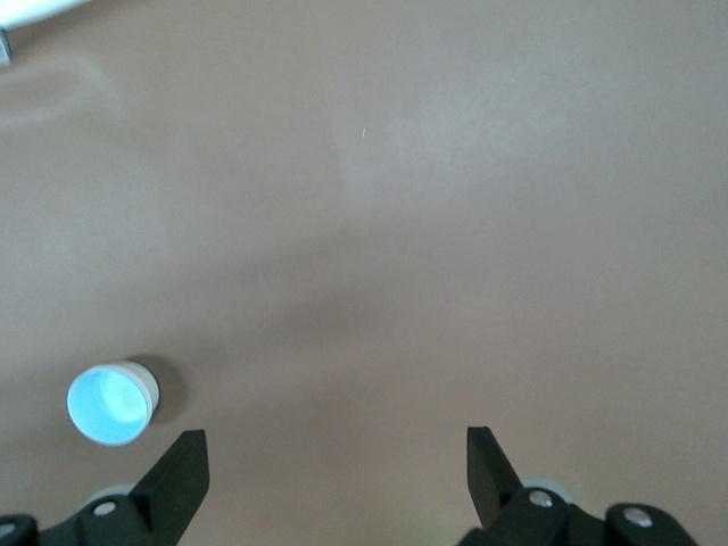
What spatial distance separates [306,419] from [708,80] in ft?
2.387

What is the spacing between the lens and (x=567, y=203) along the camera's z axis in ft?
1.972

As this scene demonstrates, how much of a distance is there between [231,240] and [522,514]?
60.6 centimetres

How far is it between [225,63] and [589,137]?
501 mm

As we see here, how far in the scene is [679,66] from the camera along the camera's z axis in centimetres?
55.6

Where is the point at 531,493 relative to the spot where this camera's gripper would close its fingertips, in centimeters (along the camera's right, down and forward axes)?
(5.0, -0.7, -5.9)

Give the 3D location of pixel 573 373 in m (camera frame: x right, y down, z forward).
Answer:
(0.306, 0.147, 0.649)

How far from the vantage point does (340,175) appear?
0.616m

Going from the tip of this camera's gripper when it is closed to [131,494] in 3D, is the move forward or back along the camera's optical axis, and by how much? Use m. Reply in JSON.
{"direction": "back", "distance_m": 0.051}

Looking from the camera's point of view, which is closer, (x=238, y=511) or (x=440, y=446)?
(x=440, y=446)

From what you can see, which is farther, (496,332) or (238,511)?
(238,511)

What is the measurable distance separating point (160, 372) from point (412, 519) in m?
0.474

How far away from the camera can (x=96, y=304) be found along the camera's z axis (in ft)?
2.233

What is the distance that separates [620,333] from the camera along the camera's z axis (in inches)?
24.86

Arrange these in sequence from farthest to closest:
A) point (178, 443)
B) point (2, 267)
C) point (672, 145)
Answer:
point (2, 267)
point (672, 145)
point (178, 443)

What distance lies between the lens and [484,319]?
641mm

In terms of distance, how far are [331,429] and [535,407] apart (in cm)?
31.6

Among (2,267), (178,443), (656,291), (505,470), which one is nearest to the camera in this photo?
(505,470)

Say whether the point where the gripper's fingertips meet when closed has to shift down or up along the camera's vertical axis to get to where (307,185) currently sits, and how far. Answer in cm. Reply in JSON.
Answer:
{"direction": "up", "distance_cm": 18.5}

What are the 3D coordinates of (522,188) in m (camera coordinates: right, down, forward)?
(0.213, -0.119, 0.602)

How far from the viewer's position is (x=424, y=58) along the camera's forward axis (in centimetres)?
57.5

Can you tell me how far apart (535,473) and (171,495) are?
69.4 cm

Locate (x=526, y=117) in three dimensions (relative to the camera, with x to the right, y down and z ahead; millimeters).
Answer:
(211, -209, 581)

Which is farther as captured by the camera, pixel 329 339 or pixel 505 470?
pixel 329 339

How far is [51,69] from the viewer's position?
2.017 ft

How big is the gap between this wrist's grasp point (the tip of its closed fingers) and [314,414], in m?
0.559

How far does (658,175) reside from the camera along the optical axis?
58.4cm
